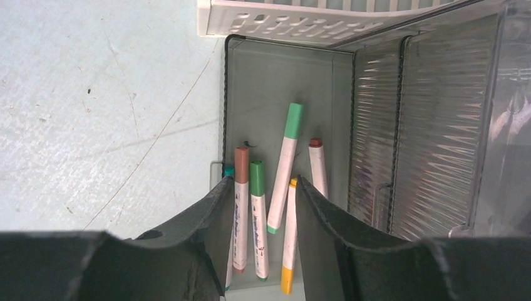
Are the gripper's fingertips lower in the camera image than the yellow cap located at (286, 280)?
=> no
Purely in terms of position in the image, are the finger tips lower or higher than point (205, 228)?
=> higher
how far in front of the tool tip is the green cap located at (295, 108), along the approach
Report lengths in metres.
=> 0.094 m
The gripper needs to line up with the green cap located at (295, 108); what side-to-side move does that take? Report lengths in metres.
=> 0.026 m right
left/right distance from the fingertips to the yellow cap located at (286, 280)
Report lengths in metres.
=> 0.021 m right
